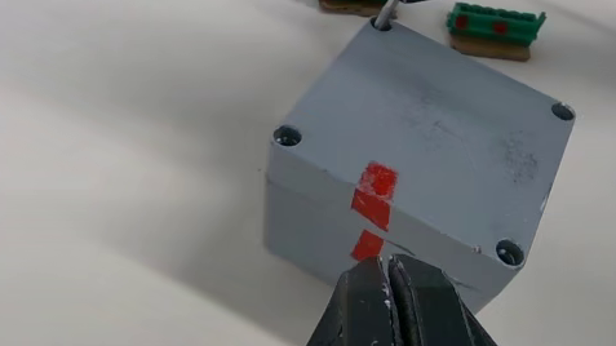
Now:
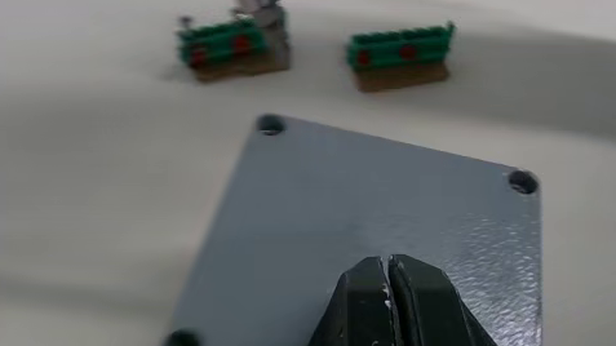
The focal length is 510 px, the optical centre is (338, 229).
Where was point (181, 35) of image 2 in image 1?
out of view
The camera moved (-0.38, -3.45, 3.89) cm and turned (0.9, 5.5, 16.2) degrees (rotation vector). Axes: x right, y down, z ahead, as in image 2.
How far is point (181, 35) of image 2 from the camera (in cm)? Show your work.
In image 1: out of view, so can't triangulate
Depth by eye ≈ 20.4 cm
